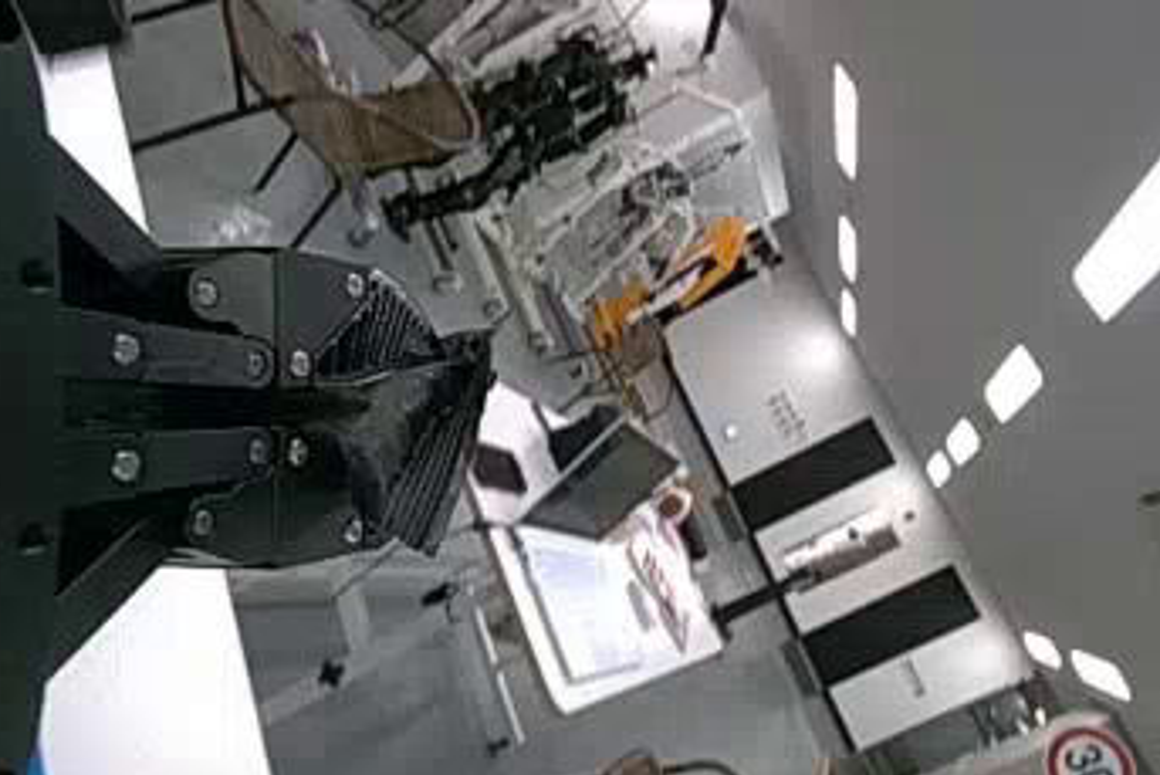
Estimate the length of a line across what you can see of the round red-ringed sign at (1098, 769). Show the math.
Actual size ≈ 45.3 cm
Edge pixels: (1046, 769), (1134, 769)
Apparent size = 1134 - 1046 = 88 px
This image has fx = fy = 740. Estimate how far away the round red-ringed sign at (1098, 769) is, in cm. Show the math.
Distance from the camera = focal length * actual size / apparent size = 740 * 45.3 / 88 = 380.9 cm
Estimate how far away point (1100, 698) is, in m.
6.921
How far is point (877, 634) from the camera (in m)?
9.166
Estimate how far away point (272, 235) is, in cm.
234.6
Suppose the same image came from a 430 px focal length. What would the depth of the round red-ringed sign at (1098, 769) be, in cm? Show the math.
Distance from the camera = focal length * actual size / apparent size = 430 * 45.3 / 88 = 221.4 cm
